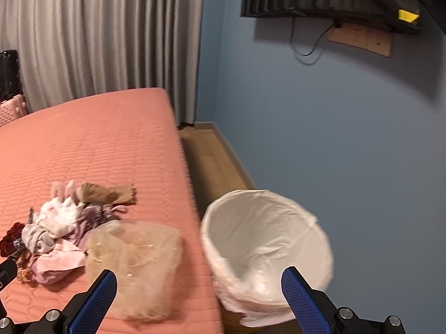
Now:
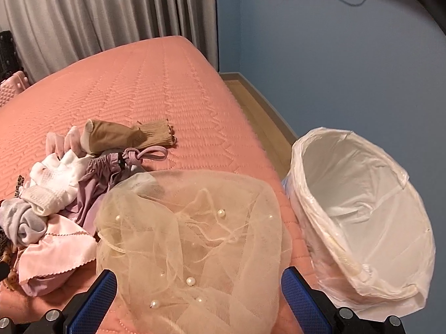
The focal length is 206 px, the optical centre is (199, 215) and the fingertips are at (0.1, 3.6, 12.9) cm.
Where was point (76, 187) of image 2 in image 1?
[74, 224]
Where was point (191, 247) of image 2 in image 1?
[134, 262]
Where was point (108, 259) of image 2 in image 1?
[91, 265]
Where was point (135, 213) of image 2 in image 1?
[107, 242]
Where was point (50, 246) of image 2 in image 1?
[57, 256]
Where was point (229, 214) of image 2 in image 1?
[154, 246]
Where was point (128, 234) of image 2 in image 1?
[103, 253]
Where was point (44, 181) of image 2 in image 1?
[53, 216]
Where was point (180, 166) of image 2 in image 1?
[136, 217]
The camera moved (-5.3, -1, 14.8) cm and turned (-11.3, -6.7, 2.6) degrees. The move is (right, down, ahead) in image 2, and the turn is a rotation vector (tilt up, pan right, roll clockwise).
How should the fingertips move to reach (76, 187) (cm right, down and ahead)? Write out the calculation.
Match in image 1: (74, 224)
Lens distortion: too large to triangulate
Depth ~ 19.6 cm
Right of the camera ~ -13.6 cm
Down from the camera ~ -3.1 cm
From the fingertips = (right, down, depth) - fingertips = (-13.6, -3.1, 19.6) - (0.1, 3.6, 12.9) = (-13.7, -6.7, 6.7) cm
Would the fingertips close on that exact spot? no
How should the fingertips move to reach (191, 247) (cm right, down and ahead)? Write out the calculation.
Match in image 1: (134, 262)
Lens distortion: too large to triangulate
Depth ~ 13.9 cm
Right of the camera = (x - centre x) * depth / focal length = (191 - 199) * 13.9 / 206 = -0.5 cm
Down from the camera = (y - centre y) * depth / focal length = (247 - 215) * 13.9 / 206 = 2.2 cm
From the fingertips = (right, down, depth) - fingertips = (-0.5, 2.2, 13.9) - (0.1, 3.6, 12.9) = (-0.6, -1.4, 1.0) cm
Would the fingertips close on that exact spot? maybe
